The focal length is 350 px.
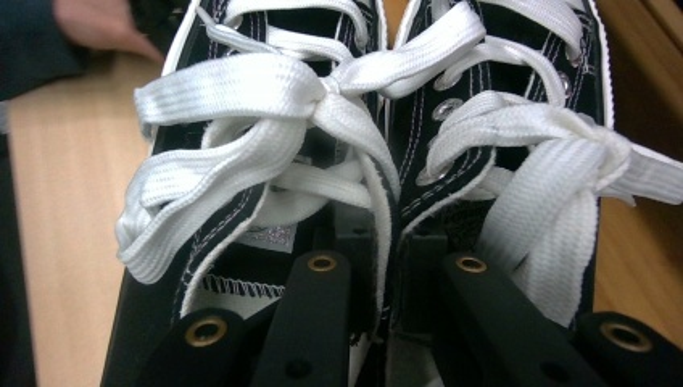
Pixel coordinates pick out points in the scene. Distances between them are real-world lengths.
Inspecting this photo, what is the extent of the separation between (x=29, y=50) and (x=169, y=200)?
1.275ft

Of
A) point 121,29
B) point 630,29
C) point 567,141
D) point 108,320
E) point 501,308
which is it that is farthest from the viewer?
point 121,29

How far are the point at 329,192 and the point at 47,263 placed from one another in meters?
0.342

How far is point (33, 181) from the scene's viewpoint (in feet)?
1.080

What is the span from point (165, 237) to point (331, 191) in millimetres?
44

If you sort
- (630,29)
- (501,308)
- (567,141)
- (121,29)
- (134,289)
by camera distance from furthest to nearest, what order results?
(121,29), (630,29), (134,289), (567,141), (501,308)

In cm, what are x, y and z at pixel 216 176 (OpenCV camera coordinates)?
(-3.0, -0.4, 8.3)

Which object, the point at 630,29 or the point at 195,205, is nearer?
the point at 195,205

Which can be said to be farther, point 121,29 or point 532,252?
point 121,29

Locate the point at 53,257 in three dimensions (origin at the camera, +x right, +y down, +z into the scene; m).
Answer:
(-0.258, 0.058, 0.312)

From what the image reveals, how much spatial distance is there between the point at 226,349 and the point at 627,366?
59 mm

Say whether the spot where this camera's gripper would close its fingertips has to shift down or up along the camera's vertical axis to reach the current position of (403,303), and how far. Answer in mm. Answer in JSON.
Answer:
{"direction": "down", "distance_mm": 20}

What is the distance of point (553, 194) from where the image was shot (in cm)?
7.9

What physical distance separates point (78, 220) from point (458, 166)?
0.361m

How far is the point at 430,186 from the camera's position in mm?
98

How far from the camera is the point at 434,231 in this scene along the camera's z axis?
8.3 centimetres

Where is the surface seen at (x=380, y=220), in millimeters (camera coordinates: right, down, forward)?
(10, 7, 89)

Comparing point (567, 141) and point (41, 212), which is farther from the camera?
point (41, 212)

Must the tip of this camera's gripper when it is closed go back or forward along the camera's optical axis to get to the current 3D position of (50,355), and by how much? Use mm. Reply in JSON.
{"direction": "forward", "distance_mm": 176}

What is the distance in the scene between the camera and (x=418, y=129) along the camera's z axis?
0.118m

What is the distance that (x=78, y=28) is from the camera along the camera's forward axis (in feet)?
1.116

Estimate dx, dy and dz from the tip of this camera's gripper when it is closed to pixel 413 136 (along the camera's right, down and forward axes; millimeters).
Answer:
(15, -26, 5)

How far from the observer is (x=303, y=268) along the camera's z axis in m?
0.072

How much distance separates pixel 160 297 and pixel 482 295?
88mm

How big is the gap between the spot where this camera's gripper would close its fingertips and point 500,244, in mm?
40

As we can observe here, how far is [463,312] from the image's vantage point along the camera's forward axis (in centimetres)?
6.3

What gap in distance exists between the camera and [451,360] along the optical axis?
7.0 centimetres
